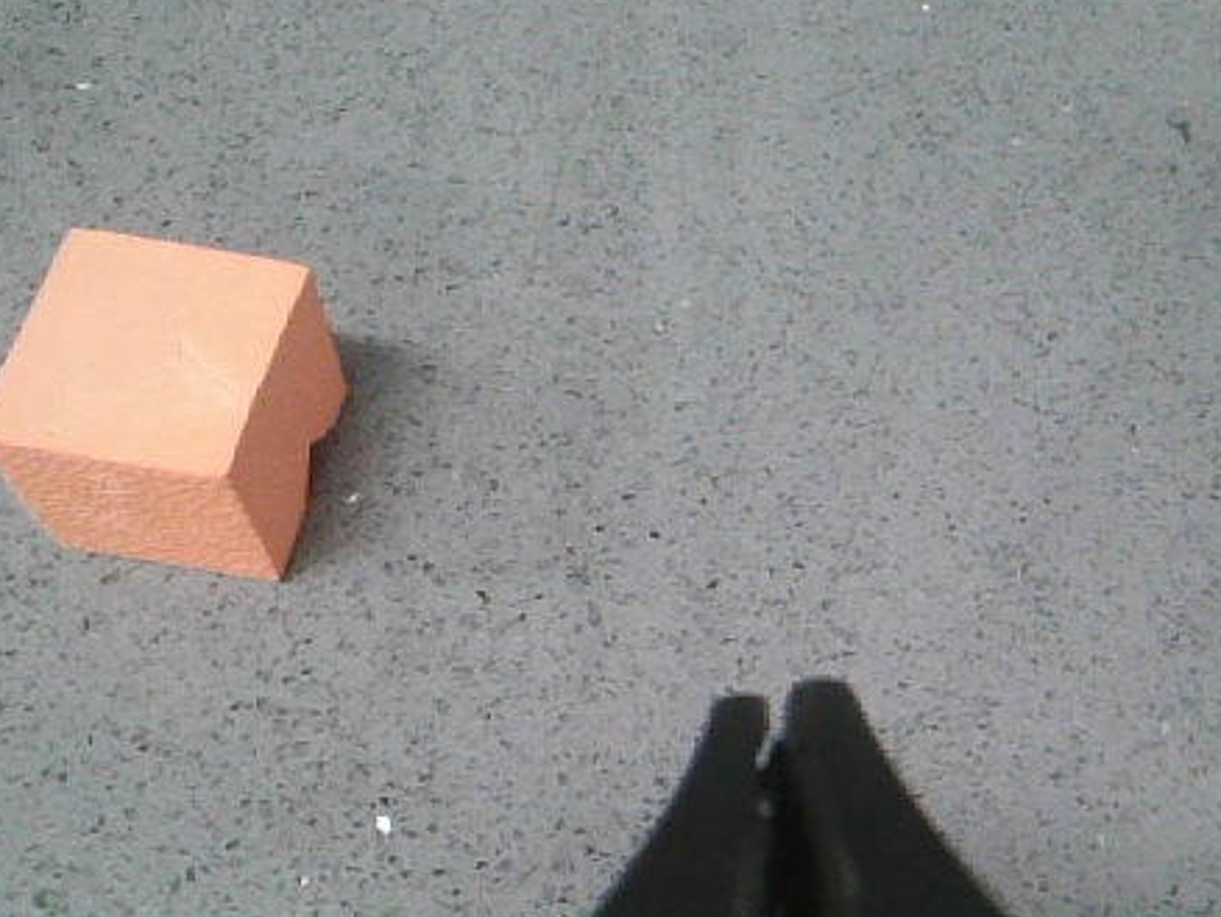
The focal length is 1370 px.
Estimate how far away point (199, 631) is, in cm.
35.5
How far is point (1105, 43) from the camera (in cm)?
51.3
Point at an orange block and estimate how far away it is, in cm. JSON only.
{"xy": [168, 383], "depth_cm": 32.4}
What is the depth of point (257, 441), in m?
0.33
